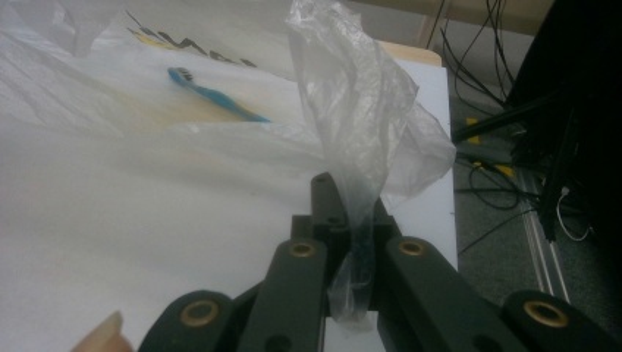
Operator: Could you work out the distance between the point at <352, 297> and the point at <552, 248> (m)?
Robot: around 1.273 metres
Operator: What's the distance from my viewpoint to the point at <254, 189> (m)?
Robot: around 0.259 metres
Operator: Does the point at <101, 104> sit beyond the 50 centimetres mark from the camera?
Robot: no
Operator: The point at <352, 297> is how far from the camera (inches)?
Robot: around 3.1 inches
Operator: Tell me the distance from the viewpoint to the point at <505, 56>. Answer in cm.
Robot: around 142.3 centimetres
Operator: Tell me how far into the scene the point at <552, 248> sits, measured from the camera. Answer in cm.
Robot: around 105.1 centimetres
